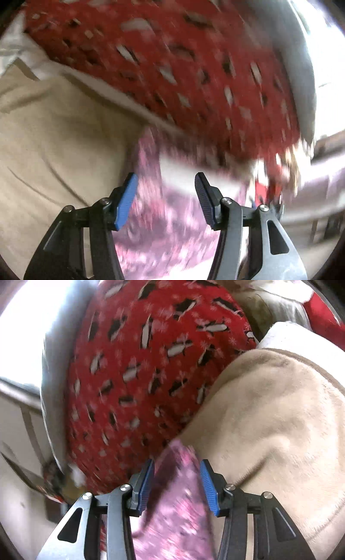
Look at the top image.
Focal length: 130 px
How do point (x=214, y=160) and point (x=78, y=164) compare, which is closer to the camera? Point (x=78, y=164) is closest.
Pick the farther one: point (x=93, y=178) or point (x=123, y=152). Point (x=123, y=152) is deeper.
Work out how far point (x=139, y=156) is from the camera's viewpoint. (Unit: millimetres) Its depth is about 198 mm.
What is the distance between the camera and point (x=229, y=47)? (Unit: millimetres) 167 mm, roughly.
